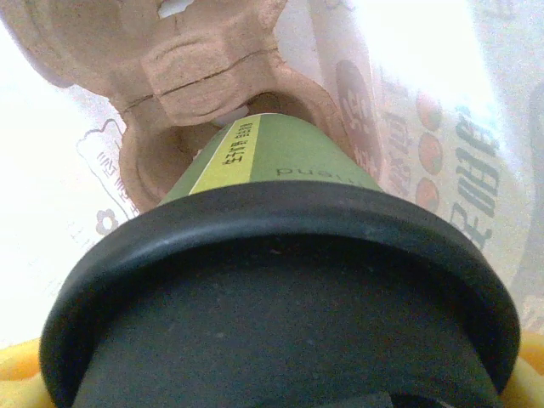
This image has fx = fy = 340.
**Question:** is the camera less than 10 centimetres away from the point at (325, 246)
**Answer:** yep

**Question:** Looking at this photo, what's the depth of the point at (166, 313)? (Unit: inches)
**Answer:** 2.3 inches

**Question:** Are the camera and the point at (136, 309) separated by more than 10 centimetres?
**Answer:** nope

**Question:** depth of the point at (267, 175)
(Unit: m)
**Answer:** 0.080 metres

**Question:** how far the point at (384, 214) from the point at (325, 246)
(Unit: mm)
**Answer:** 12 millimetres

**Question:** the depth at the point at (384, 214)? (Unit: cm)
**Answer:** 5.9 centimetres

